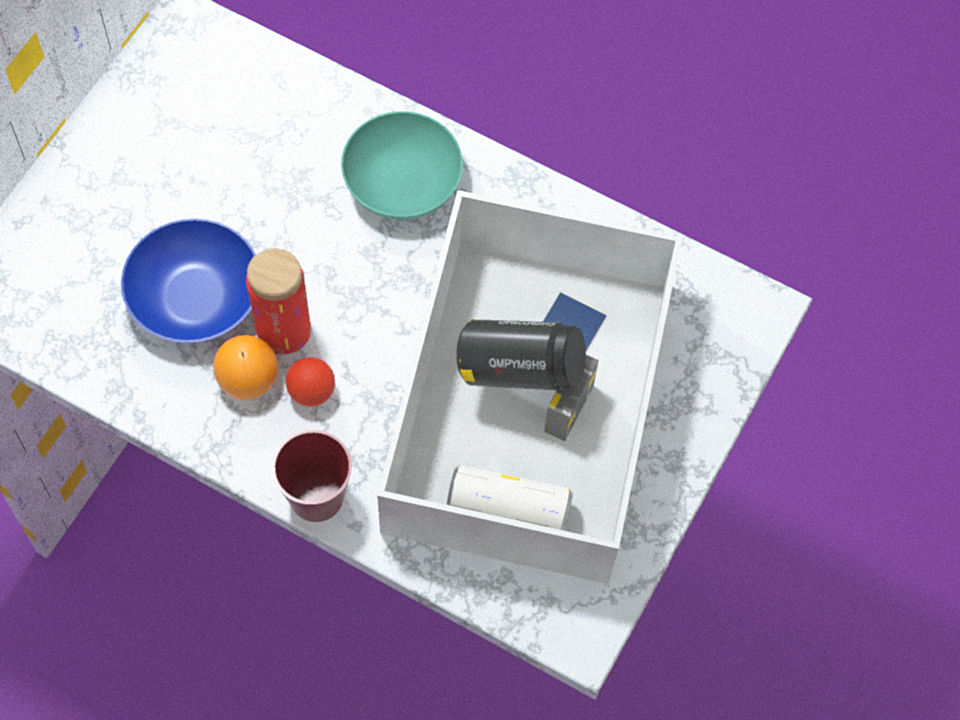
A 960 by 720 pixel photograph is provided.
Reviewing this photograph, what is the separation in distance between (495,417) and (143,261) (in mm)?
453

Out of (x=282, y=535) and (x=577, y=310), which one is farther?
(x=282, y=535)

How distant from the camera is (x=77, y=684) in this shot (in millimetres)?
2850

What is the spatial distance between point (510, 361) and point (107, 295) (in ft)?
1.649

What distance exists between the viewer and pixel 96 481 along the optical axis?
2972 mm

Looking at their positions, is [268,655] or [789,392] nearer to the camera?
[268,655]

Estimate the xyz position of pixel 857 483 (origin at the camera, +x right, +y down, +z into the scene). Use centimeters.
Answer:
(61.5, 20.1, 302.0)

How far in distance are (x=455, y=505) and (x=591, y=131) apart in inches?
54.71

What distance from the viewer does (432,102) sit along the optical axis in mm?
3305

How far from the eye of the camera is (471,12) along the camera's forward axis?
338.8 centimetres

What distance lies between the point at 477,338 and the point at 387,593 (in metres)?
0.973

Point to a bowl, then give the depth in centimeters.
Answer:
(401, 164), 226.1 centimeters

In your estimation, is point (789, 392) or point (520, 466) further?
point (789, 392)

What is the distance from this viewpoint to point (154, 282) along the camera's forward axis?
7.155 feet

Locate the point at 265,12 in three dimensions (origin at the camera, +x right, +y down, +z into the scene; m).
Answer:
(-0.391, -0.633, 3.377)

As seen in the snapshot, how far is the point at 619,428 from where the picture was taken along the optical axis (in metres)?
2.123

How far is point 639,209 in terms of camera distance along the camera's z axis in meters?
3.224

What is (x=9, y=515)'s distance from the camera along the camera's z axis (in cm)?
296.2
